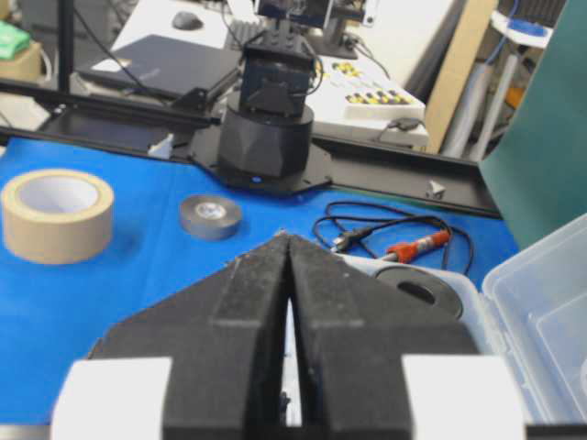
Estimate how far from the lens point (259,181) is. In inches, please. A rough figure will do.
about 30 in
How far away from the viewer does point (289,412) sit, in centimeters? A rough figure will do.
about 42 cm
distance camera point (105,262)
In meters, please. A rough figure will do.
about 0.59 m
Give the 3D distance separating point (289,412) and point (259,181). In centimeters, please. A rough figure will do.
about 38 cm
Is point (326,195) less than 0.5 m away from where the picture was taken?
no
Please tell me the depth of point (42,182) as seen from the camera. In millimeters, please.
about 614 mm
